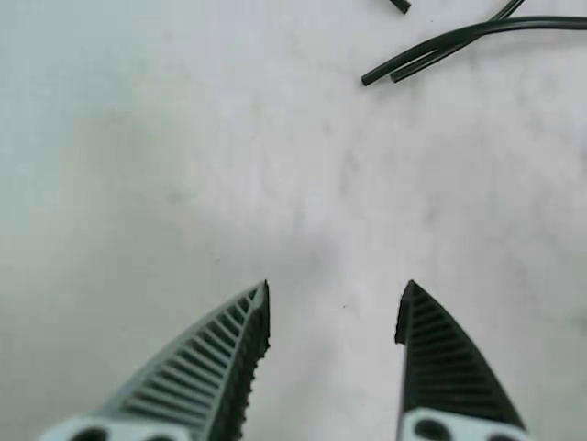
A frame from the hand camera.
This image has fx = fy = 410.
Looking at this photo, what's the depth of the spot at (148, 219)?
7.1in
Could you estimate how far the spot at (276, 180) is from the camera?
6.8in
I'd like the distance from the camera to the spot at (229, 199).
6.9in
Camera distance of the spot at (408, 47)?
6.7in
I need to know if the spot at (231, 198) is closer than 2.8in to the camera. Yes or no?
no
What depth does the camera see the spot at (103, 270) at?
7.2in
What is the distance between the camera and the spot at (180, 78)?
7.4in
